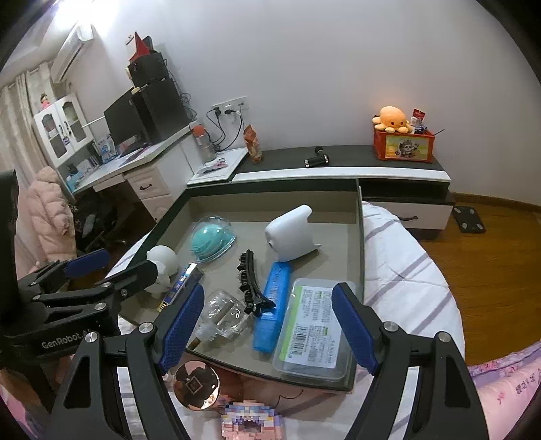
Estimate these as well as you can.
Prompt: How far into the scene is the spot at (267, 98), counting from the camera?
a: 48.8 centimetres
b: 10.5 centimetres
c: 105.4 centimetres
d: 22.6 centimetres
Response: c

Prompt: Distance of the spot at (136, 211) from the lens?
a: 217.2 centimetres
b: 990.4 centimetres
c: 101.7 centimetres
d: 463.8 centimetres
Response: a

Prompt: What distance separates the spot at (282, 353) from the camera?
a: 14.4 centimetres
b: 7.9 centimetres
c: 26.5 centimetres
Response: a

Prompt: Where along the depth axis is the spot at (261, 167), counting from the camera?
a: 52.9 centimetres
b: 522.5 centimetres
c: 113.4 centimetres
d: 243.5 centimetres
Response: c

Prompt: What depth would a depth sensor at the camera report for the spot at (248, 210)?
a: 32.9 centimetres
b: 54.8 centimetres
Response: a

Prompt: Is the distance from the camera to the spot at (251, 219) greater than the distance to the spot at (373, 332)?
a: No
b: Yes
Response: b

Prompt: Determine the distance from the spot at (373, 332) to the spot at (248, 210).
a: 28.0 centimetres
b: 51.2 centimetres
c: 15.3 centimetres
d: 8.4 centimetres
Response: a

